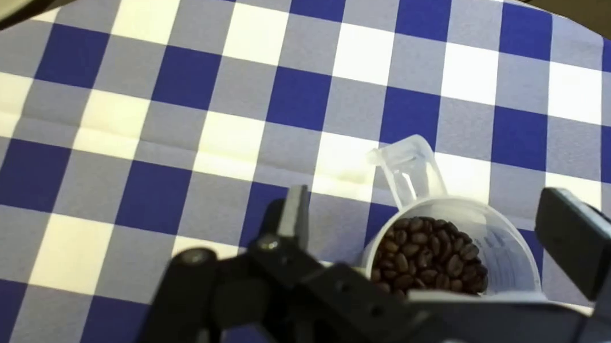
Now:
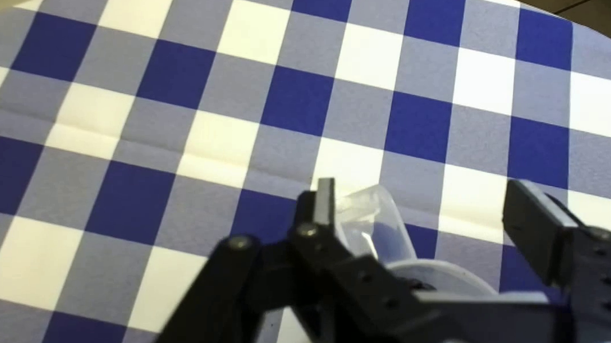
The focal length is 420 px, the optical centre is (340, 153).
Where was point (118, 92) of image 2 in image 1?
[135, 96]
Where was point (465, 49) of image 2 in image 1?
[452, 44]
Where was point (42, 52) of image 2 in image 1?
[62, 62]
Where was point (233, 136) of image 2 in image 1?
[242, 134]
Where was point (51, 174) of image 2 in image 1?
[81, 174]
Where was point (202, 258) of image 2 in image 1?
[220, 245]
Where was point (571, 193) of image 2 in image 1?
[548, 175]
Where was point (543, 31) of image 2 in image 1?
[525, 23]
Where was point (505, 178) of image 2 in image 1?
[489, 163]
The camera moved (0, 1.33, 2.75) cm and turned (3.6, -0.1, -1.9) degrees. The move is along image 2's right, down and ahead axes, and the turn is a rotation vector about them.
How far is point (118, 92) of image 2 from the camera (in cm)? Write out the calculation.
Same point in image 1: (135, 96)
Lens distortion: small
With the camera's turn undone = (135, 96) rotated by (-3.6, 0.1, 1.9) degrees = (139, 116)
Parallax in y = 116 - 92 = 24 px
Pixels from centre = 116 - 153 = -37 px
Depth = (focal length * move down - pixels from centre * move ahead) / parallax = (420 * 1.33 - (-37) * 2.75) / 24 = (558.6 - (-101.75)) / 24 = 660.35 / 24 = 27.5 cm
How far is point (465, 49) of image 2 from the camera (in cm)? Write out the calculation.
Same point in image 1: (452, 44)
Lens distortion: small
With the camera's turn undone = (452, 44) rotated by (-3.6, 0.1, 1.9) degrees = (454, 75)
Parallax in y = 75 - 49 = 26 px
Pixels from centre = 75 - 153 = -78 px
Depth = (focal length * move down - pixels from centre * move ahead) / parallax = (420 * 1.33 - (-78) * 2.75) / 26 = (558.6 - (-214.5)) / 26 = 773.1 / 26 = 29.7 cm
